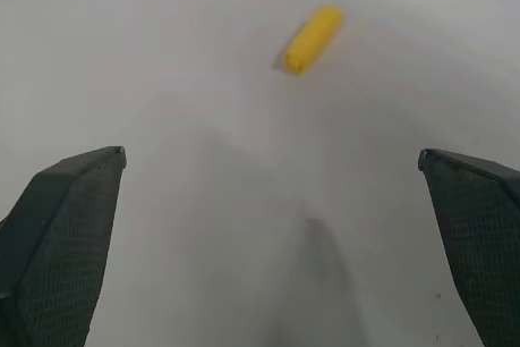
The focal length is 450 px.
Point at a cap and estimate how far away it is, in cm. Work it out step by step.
Position in the image: (312, 40)
Opposite edges: (300, 30), (325, 48)
Span in pixels = sqrt((325 - 300)^2 + (48 - 30)^2) = 31 px
Physical span ≈ 1.3 cm
Distance from the camera = focal length * physical span / span in pixels = 450 * 1.3 / 31 = 18.9 cm
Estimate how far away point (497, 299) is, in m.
0.07
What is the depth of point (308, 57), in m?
0.17
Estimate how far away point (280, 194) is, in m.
0.14
